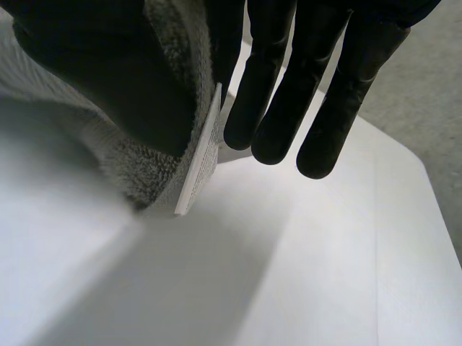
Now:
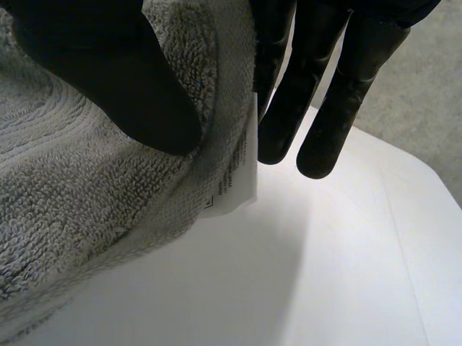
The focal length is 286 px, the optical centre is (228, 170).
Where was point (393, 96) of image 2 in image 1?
[398, 96]
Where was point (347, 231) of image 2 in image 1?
[341, 187]
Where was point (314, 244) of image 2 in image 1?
[317, 189]
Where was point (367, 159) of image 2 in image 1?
[366, 145]
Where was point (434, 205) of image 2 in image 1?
[412, 186]
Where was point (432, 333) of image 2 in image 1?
[382, 248]
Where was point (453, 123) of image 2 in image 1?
[445, 125]
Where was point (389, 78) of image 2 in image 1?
[397, 81]
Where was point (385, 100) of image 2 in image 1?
[392, 99]
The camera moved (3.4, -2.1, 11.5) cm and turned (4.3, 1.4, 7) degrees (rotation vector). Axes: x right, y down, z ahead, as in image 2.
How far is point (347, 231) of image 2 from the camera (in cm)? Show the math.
Same point in image 1: (341, 187)
Lens distortion: small
Corrected for the turn = (341, 187) rotated by (-4.3, -1.4, -7) degrees = (336, 195)
Shift in y = 195 - 231 = -36 px
Pixels from centre = 195 - 170 = 25 px
Depth = (focal length * move down - pixels from centre * move ahead) / shift = (286 * (-2.1) - 25 * 11.5) / (-36) = (-600.6 - 287.5) / (-36) = -888.1 / (-36) = 24.7 cm
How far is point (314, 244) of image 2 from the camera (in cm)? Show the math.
Same point in image 1: (317, 189)
Lens distortion: small
Corrected for the turn = (317, 189) rotated by (-4.3, -1.4, -7) degrees = (313, 200)
Shift in y = 200 - 244 = -44 px
Pixels from centre = 200 - 170 = 30 px
Depth = (focal length * move down - pixels from centre * move ahead) / shift = (286 * (-2.1) - 30 * 11.5) / (-44) = (-600.6 - 345) / (-44) = -945.6 / (-44) = 21.5 cm
